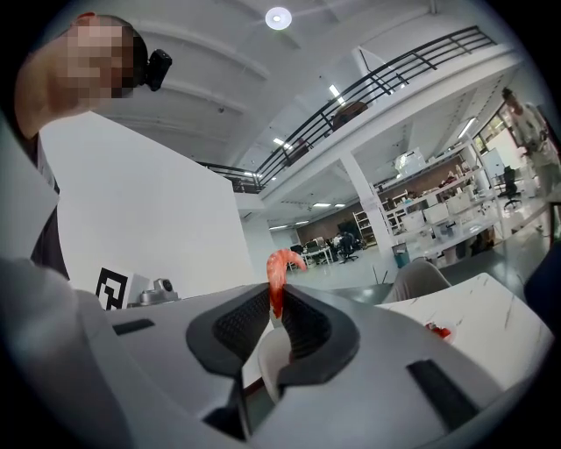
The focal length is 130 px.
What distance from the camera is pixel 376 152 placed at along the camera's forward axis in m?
2.59

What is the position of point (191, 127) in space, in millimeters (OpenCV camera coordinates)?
(-3030, -3274, 3509)

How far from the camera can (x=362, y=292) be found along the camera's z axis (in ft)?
6.30

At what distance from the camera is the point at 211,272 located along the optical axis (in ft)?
2.87

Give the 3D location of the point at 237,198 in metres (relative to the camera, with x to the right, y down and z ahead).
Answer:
(-1.033, -0.589, 3.223)

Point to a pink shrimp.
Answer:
[280, 267]

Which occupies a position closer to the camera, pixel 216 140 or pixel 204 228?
pixel 204 228

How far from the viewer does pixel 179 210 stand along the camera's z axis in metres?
0.85

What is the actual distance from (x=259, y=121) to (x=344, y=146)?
3174 mm

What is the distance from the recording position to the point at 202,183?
1.10 metres

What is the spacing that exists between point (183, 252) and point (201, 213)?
0.35m

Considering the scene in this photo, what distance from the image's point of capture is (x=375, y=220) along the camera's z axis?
1.87m

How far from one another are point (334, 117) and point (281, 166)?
1880 mm

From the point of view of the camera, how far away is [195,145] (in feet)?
13.98

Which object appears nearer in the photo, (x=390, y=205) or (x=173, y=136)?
(x=390, y=205)

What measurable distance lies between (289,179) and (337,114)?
1.85 m

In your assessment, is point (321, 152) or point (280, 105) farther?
point (280, 105)

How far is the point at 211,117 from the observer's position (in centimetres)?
347.2
